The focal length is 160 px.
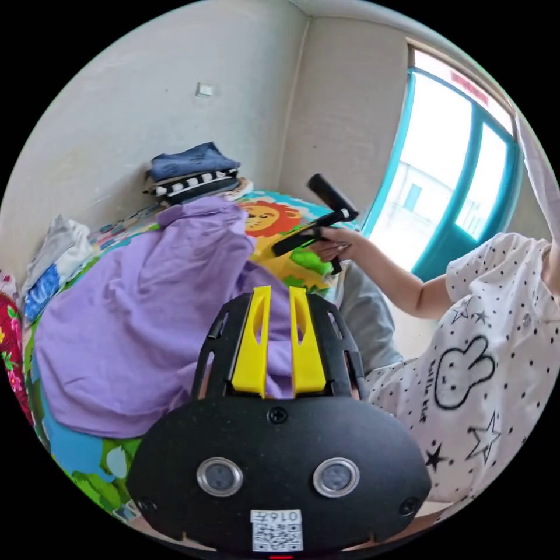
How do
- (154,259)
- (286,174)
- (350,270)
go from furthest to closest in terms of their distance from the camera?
(286,174) → (350,270) → (154,259)

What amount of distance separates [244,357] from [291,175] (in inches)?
87.52

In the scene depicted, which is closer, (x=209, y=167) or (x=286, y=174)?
(x=209, y=167)

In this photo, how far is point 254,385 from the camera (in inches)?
2.37

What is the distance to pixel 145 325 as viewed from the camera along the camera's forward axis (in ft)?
0.915

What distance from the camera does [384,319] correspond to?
487 millimetres

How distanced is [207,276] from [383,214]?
199.1cm

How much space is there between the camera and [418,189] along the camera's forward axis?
1239mm

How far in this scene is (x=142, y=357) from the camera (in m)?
0.232

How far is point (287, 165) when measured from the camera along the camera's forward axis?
1.725 m

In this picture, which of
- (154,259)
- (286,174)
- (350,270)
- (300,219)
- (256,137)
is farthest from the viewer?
(286,174)

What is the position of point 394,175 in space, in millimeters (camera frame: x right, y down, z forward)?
(1141, -1125, 1238)

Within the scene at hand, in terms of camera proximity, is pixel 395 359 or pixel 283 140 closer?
pixel 395 359

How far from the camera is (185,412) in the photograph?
0.140 ft

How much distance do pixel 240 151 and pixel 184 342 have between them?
5.481ft

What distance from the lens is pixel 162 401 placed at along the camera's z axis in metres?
0.191

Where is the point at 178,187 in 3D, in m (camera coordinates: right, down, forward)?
(-0.495, -0.459, 0.599)

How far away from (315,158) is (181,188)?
62.62 inches

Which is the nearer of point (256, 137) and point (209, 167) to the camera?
point (209, 167)

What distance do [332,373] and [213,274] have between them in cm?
40.0

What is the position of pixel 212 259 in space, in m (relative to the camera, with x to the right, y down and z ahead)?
(-0.203, -0.073, 0.439)

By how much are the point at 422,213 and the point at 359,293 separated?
1772mm

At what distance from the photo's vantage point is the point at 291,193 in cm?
193.3
